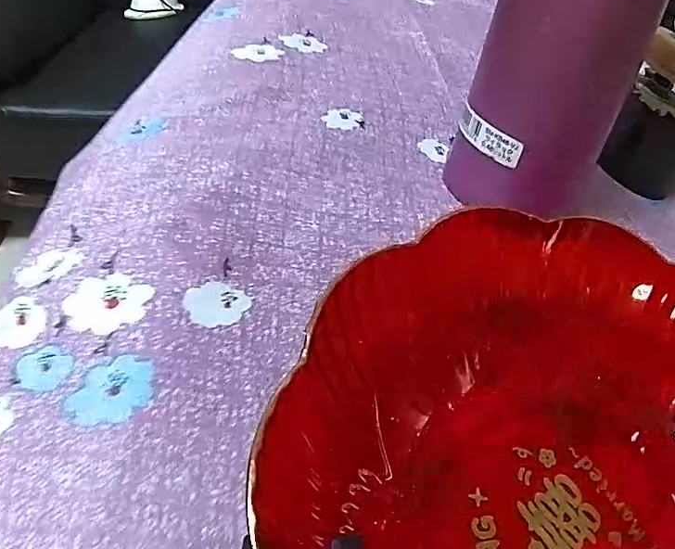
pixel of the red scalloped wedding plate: (563, 521)
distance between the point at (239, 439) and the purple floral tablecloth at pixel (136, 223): 9.0 cm.
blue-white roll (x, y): No blue-white roll in this image.
